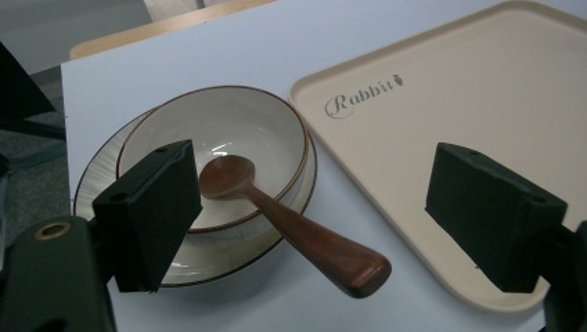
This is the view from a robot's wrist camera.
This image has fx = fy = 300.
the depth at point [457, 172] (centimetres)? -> Approximately 9.0 cm
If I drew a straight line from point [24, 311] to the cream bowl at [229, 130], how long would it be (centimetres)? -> Approximately 19.3 cm
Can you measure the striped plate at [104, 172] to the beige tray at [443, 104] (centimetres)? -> Approximately 31.7 cm
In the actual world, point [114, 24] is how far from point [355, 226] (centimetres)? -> Approximately 179.2 cm
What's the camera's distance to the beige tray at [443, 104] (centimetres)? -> Approximately 30.2 cm
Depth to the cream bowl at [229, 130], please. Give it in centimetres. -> Approximately 23.4 cm
